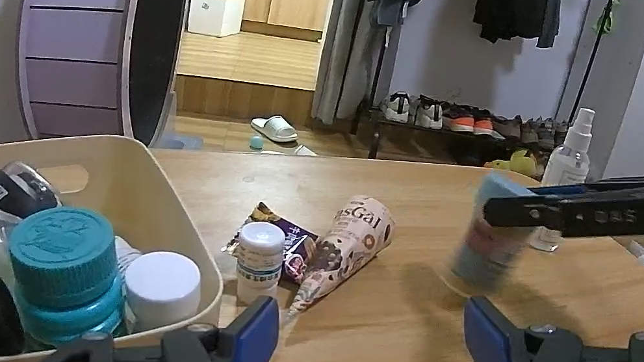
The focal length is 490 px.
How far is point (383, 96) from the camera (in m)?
2.087
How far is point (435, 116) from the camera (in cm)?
196.7
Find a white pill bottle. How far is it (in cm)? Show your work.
Pixel: (260, 260)
Endpoints: (236, 261), (281, 268)
Apparent span = sqrt((281 - 236)^2 + (268 - 261)^2) = 46 px
Real span ≈ 2.6 cm
Distance from the camera = focal length * real span / apparent span = 490 * 2.6 / 46 = 27.7 cm
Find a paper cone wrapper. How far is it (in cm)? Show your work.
Pixel: (349, 251)
Endpoints: (319, 239), (354, 274)
Apparent span = sqrt((354 - 319)^2 + (274 - 239)^2) = 49 px
Real span ≈ 3.2 cm
Distance from the camera = focal length * real span / apparent span = 490 * 3.2 / 49 = 32.0 cm
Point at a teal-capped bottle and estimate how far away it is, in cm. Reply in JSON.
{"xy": [64, 270], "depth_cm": 13.7}
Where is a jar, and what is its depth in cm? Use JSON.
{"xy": [486, 244], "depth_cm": 28.6}
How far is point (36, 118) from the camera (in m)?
0.932
